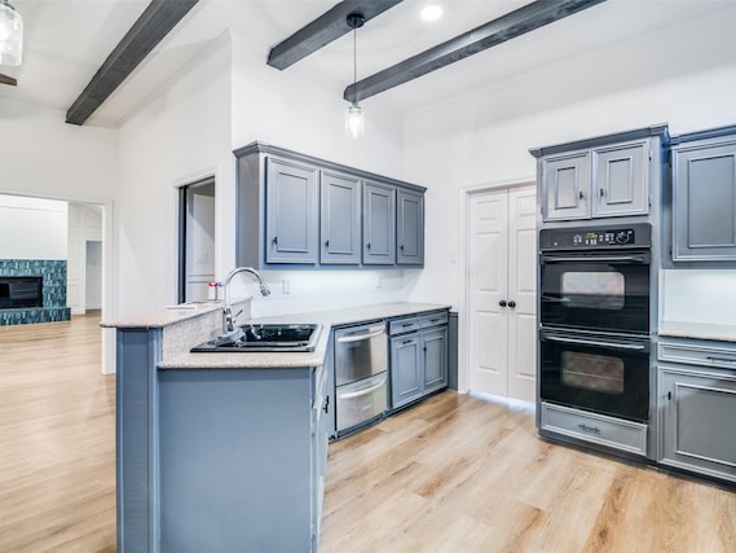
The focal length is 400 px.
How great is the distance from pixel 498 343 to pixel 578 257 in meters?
1.46

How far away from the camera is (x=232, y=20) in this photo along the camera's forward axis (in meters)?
3.00

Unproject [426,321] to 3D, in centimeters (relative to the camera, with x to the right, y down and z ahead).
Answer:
(57, 44, 394)

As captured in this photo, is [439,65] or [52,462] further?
[439,65]

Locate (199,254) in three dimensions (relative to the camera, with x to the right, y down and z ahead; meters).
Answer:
(-1.69, -0.22, 4.04)

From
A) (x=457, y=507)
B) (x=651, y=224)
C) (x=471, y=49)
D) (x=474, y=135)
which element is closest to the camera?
(x=457, y=507)

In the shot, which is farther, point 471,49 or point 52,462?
point 471,49

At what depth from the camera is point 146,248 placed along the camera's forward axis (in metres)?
4.41

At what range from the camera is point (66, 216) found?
31.0 ft

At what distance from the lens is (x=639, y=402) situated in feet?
8.85

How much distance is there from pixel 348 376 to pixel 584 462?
1747mm

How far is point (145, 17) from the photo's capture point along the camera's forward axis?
9.39 feet

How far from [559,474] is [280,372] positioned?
6.62 feet

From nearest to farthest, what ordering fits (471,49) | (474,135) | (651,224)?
1. (651,224)
2. (471,49)
3. (474,135)

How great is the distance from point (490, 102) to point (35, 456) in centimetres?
482

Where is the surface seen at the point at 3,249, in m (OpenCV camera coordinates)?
(-7.88, -0.59, 8.64)

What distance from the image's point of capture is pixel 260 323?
292cm

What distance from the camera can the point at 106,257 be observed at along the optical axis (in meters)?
4.95

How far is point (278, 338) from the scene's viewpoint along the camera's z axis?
2515 mm

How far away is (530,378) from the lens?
12.7 ft

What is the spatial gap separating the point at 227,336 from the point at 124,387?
0.67m

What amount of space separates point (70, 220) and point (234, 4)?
33.0ft

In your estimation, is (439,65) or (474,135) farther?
(474,135)
